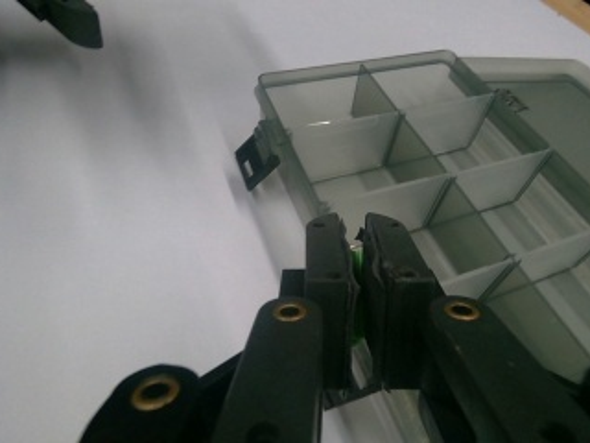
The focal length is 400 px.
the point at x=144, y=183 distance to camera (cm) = 23
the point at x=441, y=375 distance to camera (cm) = 6
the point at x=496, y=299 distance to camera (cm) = 17
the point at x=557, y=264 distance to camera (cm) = 19
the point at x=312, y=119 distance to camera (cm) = 26
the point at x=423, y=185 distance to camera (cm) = 18
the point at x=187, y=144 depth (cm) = 25
